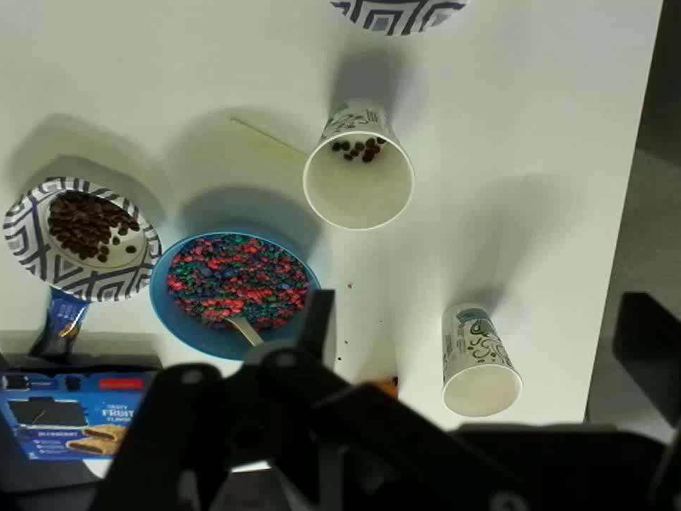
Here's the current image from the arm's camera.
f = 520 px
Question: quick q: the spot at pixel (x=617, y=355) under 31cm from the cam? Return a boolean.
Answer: True

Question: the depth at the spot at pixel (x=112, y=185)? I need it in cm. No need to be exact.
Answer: 54cm

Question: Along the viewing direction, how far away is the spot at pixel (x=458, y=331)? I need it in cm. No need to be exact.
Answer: 58cm

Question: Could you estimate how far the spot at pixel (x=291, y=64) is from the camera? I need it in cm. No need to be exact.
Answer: 46cm

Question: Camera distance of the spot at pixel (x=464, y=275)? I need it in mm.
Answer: 594mm

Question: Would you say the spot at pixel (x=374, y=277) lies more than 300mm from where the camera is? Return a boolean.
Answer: True

